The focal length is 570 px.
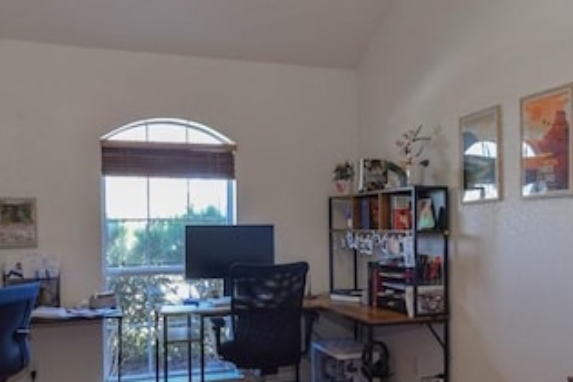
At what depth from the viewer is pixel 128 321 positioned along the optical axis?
160 inches

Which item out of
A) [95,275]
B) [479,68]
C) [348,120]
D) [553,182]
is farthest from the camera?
[348,120]

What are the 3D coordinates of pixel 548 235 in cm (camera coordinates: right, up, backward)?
(124, -22, -269)

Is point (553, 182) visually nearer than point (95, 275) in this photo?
Yes

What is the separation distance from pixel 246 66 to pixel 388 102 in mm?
1101

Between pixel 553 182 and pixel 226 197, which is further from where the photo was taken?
pixel 226 197

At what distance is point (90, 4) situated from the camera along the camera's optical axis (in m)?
3.69

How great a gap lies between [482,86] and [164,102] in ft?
7.18

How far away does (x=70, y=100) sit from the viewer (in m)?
3.93

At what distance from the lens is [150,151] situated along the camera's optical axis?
13.3 ft

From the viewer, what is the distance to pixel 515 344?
2.86 meters

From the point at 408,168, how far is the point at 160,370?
2.29 meters

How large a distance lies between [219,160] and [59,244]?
127 cm

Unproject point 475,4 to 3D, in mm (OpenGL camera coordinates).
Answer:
(1055, 1030, -3265)

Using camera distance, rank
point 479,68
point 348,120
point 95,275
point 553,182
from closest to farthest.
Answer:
point 553,182, point 479,68, point 95,275, point 348,120

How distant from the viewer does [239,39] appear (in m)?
4.18

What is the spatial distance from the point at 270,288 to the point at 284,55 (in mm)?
1859

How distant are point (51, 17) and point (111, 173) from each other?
41.5 inches

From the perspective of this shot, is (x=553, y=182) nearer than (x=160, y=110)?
Yes

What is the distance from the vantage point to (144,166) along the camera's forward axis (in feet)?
13.3

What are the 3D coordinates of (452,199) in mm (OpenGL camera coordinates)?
(988, -56, -3401)

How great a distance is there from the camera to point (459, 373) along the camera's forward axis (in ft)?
10.7

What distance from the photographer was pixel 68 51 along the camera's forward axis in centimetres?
395
